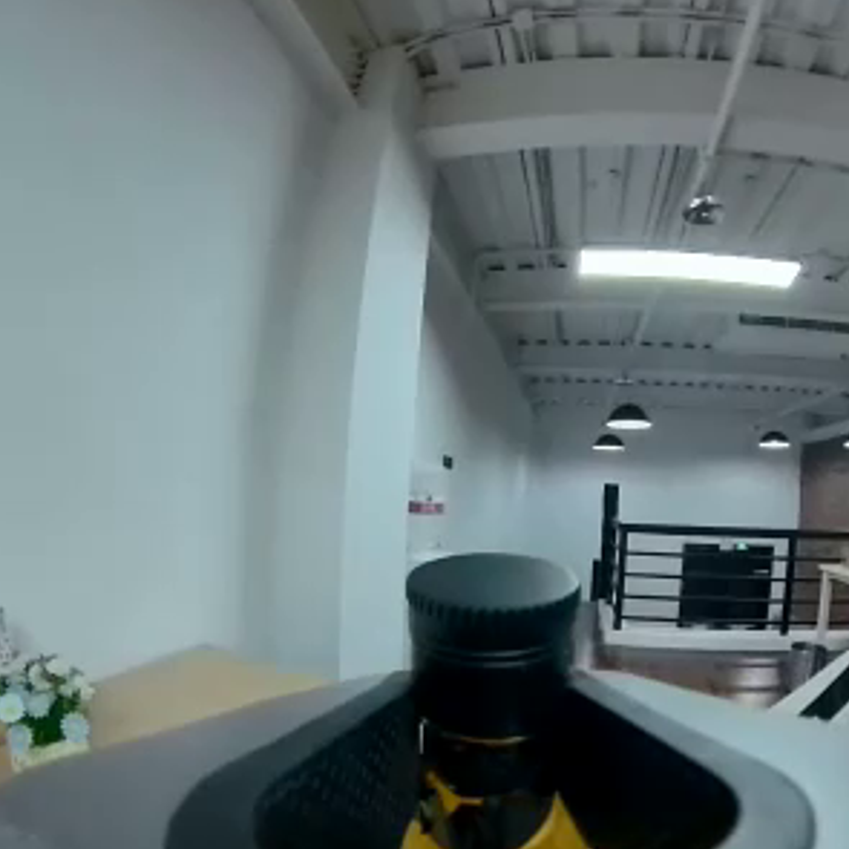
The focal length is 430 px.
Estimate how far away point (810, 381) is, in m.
3.805
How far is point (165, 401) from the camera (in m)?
0.865
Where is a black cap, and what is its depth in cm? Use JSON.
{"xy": [490, 620], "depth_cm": 8.5}
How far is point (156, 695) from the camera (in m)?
0.668
